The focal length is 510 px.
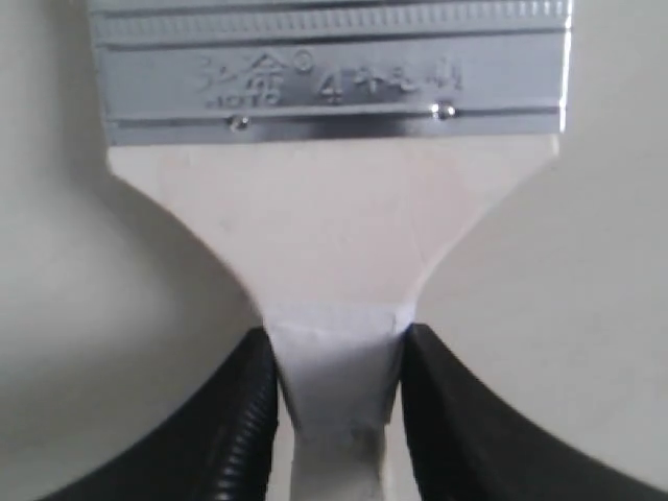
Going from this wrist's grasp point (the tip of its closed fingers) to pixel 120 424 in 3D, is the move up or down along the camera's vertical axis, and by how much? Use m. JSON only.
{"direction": "down", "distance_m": 0.028}

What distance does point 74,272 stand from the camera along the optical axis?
0.459ft

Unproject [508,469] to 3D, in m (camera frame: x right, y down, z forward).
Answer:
(0.021, 0.029, 0.062)

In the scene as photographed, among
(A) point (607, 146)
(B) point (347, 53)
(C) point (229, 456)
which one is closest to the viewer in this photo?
(C) point (229, 456)

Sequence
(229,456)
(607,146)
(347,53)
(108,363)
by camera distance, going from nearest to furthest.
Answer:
(229,456)
(347,53)
(607,146)
(108,363)

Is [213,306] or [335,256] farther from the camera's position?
[213,306]

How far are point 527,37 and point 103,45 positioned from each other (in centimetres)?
7.5

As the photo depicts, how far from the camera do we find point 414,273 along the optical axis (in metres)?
0.10

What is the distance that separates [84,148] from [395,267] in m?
0.08

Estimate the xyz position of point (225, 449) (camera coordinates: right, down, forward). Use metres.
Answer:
(-0.014, 0.030, 0.070)

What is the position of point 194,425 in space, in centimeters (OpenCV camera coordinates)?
(-1.9, 2.8, 7.3)

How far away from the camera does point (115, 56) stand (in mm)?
94

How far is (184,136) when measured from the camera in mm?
95

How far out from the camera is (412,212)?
9.4 cm

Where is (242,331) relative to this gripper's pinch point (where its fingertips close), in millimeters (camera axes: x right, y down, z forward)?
(-27, -2, 26)

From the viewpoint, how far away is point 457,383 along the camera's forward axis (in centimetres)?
8.3

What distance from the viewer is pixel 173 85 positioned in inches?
3.70

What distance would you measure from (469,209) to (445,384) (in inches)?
1.24

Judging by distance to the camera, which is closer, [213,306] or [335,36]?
[335,36]

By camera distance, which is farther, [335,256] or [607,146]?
[607,146]

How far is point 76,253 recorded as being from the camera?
0.14 metres

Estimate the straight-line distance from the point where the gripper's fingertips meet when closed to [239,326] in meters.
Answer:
0.04

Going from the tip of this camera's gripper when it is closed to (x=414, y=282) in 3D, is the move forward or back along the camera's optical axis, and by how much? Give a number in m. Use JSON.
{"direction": "back", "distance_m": 0.022}

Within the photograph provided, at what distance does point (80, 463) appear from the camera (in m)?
0.16

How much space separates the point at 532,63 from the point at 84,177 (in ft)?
0.35

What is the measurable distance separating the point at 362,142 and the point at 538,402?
10.5 cm

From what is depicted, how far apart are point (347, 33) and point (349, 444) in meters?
0.07
